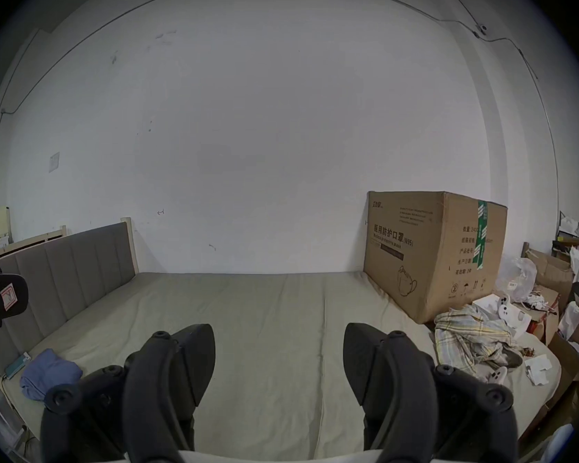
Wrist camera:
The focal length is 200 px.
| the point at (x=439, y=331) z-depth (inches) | 19.3 |
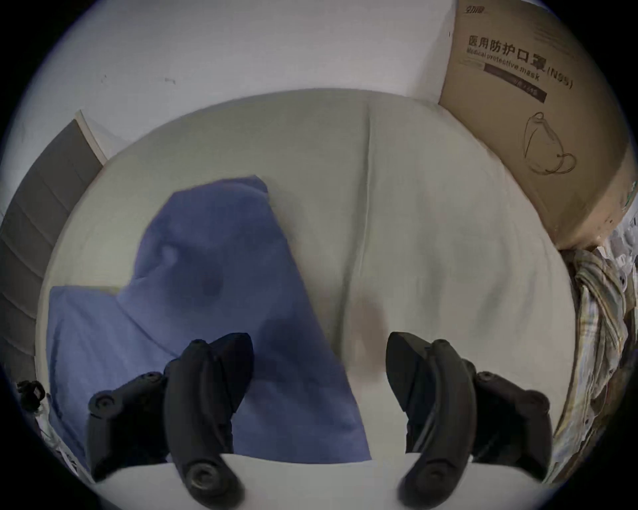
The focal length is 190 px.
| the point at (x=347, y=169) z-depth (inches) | 7.3 |
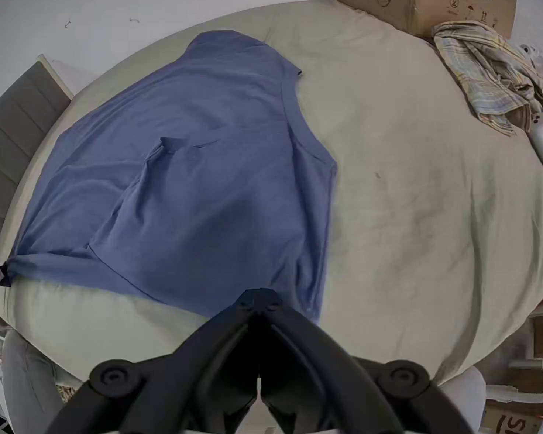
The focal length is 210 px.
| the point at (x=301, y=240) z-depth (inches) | 6.3 |
